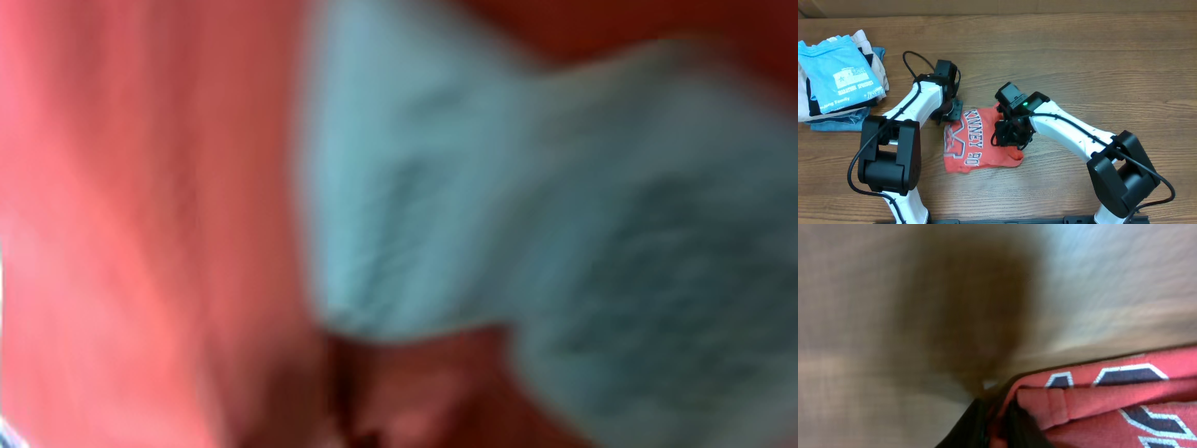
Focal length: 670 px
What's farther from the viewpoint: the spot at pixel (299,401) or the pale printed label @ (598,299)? spot at pixel (299,401)
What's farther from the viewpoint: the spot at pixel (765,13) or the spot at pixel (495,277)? spot at pixel (495,277)
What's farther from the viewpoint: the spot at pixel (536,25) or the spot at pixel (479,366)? spot at pixel (479,366)
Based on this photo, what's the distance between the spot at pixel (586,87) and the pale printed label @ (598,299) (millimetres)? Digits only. 37
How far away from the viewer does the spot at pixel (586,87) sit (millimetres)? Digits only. 109
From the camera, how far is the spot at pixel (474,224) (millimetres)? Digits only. 119
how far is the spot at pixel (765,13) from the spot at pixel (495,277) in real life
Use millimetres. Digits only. 55
